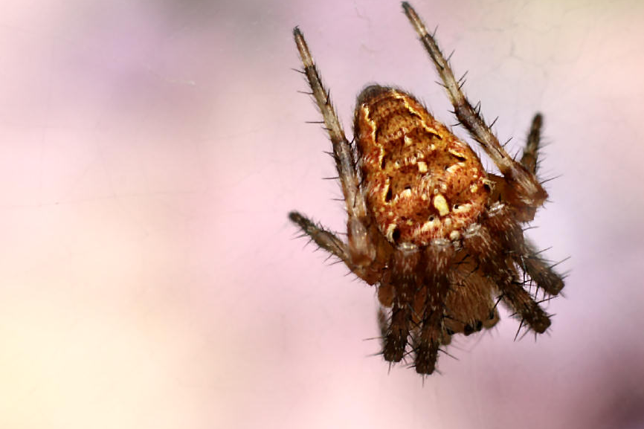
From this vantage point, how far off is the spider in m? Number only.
0.030
